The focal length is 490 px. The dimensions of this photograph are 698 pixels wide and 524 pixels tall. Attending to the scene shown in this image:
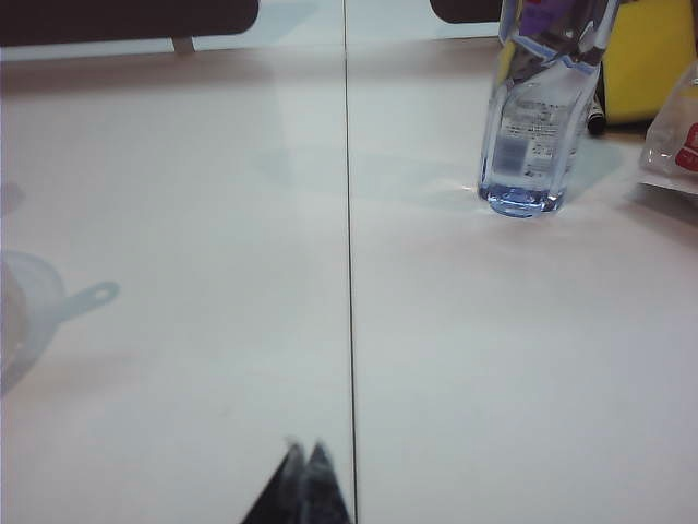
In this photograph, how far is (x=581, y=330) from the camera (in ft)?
0.902

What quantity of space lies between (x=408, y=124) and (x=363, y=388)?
0.940 ft

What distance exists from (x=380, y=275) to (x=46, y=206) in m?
0.271

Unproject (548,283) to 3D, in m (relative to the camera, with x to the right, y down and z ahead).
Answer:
(0.117, 0.014, 0.302)

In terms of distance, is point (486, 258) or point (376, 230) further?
point (376, 230)

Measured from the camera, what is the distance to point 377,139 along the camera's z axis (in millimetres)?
443

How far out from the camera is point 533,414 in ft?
0.782

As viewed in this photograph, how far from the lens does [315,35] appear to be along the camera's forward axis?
0.654 metres

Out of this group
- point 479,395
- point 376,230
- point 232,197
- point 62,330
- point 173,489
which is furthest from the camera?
point 232,197

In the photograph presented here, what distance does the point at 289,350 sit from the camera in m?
0.273

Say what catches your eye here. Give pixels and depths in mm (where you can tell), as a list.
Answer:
- clear water bottle [540, 109]
- plastic bag [676, 143]: 336 mm
- tub [16, 317]: 287 mm

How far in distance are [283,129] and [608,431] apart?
36.0 centimetres

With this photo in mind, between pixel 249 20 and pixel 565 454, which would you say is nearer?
pixel 565 454

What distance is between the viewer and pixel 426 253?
0.327m

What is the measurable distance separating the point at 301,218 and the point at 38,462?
210 millimetres

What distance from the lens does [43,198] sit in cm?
39.7

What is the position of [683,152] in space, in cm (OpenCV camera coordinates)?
(21.9, -7.2, 33.2)

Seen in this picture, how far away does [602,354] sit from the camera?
10.34 inches
